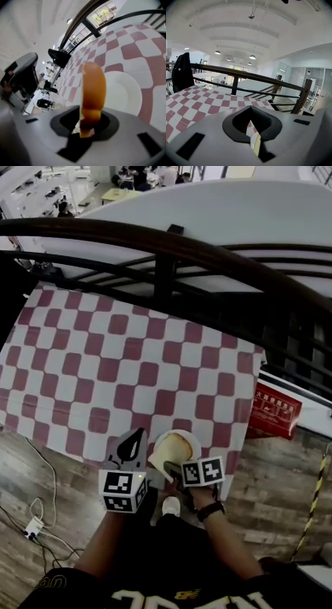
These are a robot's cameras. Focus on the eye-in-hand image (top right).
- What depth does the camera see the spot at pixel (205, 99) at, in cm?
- Roughly 32.6 cm from the viewpoint.
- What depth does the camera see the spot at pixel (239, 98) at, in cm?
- Roughly 50.1 cm from the viewpoint.
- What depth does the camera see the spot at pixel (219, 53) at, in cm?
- Roughly 334.1 cm from the viewpoint.
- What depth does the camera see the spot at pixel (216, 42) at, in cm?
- Roughly 340.1 cm from the viewpoint.
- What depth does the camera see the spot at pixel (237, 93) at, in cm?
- Roughly 195.2 cm from the viewpoint.
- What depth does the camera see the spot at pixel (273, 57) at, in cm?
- Roughly 264.2 cm from the viewpoint.
